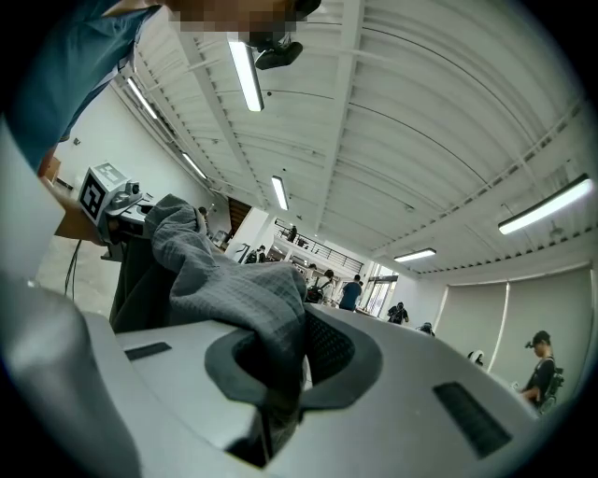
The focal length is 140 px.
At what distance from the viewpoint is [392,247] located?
10.088ft

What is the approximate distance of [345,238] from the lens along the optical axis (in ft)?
13.56

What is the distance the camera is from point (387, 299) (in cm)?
441.8

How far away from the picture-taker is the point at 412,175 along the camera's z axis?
1504 mm

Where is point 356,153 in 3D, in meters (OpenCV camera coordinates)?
(0.740, -1.084, 1.689)

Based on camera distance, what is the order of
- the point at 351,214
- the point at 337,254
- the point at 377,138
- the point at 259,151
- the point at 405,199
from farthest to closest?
the point at 337,254 > the point at 351,214 > the point at 259,151 > the point at 405,199 > the point at 377,138

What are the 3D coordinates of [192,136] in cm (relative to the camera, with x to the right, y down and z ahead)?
(-289.9, -257.6, 274.0)

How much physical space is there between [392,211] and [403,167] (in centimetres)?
101.8

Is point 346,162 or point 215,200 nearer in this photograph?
point 346,162

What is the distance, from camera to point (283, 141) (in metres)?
2.04

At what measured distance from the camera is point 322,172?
2329mm

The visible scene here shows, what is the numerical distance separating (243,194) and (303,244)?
2.51 metres

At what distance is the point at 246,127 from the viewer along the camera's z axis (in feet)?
6.61

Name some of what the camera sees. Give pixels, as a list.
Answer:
- white ceiling [420,120]

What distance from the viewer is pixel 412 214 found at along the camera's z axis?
2.10 metres

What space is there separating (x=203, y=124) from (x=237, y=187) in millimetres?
2246

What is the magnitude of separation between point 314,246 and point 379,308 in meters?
3.41
